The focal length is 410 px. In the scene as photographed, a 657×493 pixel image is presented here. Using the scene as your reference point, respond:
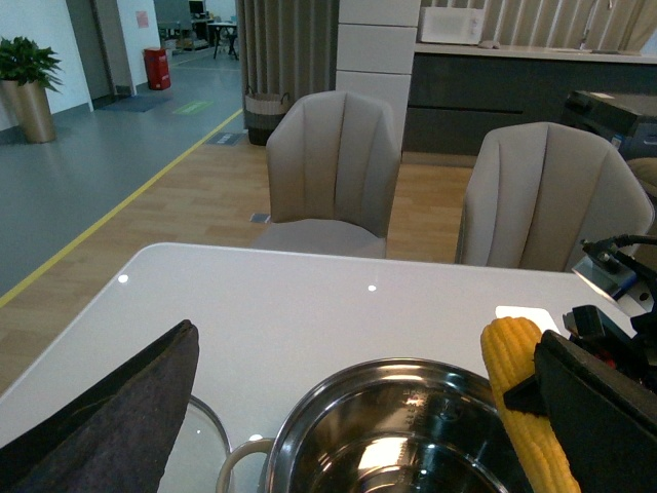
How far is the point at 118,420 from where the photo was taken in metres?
0.068

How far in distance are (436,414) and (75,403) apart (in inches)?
14.27

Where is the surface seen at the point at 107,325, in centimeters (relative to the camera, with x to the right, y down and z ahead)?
(-33.8, 11.1, 62.4)

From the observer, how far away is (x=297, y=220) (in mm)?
1618

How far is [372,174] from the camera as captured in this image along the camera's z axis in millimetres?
1417

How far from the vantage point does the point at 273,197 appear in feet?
5.051

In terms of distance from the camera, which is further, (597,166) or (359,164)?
(359,164)

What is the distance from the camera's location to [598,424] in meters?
0.078

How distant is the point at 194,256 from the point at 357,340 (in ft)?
1.260

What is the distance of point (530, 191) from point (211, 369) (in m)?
1.000

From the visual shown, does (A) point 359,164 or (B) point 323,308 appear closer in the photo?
(B) point 323,308

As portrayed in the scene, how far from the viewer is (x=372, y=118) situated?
1342mm

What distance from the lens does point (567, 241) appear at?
3.846 feet

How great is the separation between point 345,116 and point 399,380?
118.9 centimetres

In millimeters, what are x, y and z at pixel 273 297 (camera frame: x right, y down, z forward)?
(-92, 76, 696)

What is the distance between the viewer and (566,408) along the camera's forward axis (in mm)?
87

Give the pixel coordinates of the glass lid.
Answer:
[200, 456]

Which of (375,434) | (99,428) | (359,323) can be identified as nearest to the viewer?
(99,428)
